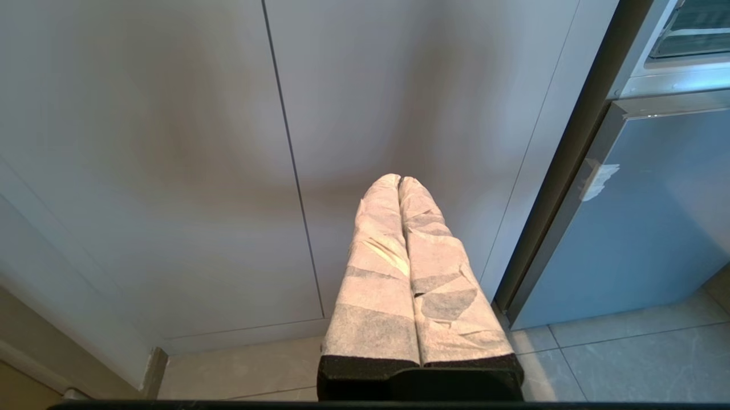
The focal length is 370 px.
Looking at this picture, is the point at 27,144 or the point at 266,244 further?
the point at 266,244

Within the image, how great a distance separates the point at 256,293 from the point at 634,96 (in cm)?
85.9

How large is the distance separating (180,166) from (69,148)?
0.147 metres

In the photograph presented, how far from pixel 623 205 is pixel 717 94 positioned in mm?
233

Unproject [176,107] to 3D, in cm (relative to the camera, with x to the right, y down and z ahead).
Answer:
(-26.7, -14.7, 52.5)

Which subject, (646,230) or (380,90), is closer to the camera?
(380,90)

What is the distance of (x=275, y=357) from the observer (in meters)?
1.041

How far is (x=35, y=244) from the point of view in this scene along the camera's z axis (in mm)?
607

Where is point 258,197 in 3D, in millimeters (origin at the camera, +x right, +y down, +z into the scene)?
(-192, -23, 671)

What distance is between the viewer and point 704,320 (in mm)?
1113

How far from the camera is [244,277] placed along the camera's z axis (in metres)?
0.829

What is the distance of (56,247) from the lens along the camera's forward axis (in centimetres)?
65.3

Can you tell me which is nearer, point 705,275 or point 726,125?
point 726,125

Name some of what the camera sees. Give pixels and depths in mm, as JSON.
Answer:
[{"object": "pale cabinet doors", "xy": [227, 171], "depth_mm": 619}]

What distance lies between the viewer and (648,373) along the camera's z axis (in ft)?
3.363

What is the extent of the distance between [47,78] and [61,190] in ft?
0.636

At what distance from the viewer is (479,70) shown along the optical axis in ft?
1.874

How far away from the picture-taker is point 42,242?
0.622m
